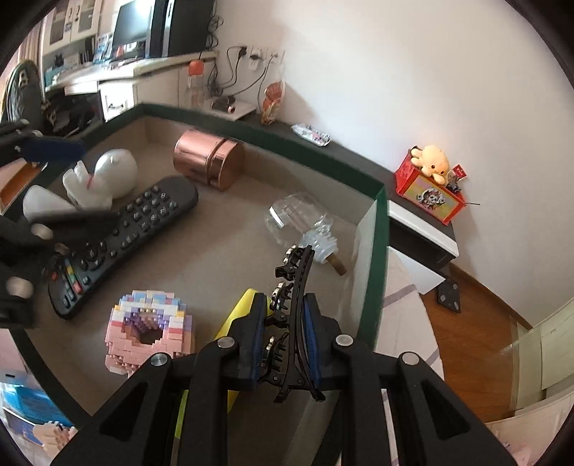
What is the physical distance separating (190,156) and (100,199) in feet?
0.270

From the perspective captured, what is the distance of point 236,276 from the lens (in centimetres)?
14.8

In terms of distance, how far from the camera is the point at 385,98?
0.747 m

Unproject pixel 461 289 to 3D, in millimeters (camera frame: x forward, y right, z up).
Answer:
(1210, 1317, -321)

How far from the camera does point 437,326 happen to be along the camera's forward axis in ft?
3.270

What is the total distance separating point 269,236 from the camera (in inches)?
6.85

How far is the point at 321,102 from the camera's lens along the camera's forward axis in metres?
0.879

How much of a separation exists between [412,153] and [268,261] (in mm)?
925

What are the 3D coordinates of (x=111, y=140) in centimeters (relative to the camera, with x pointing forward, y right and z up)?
(16.2, -18.2, 11.2)

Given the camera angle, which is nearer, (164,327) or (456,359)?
(164,327)

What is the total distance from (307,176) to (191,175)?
0.103 metres

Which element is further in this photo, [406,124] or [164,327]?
[406,124]

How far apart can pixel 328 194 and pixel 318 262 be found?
0.065 m

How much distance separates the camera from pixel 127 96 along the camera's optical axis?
1.817 feet

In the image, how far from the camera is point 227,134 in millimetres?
182

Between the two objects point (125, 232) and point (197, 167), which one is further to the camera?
point (197, 167)

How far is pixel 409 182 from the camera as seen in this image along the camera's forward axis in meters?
0.800

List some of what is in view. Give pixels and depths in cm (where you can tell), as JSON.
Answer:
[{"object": "pink brick model", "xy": [151, 332], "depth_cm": 10.7}, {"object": "black hair clip", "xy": [291, 308]}, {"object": "bottle", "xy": [301, 222], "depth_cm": 16.2}]
